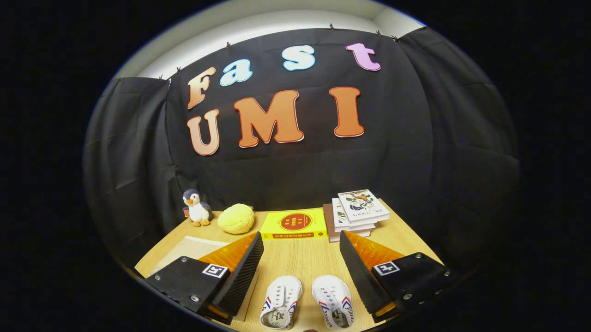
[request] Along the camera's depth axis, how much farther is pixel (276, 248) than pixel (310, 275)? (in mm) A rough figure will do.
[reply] about 145 mm
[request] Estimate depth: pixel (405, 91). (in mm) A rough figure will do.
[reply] about 613 mm
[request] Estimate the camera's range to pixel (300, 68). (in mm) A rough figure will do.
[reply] about 651 mm
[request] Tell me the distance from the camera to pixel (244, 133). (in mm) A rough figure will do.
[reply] about 790 mm
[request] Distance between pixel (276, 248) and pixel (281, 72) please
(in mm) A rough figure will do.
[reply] about 978 mm
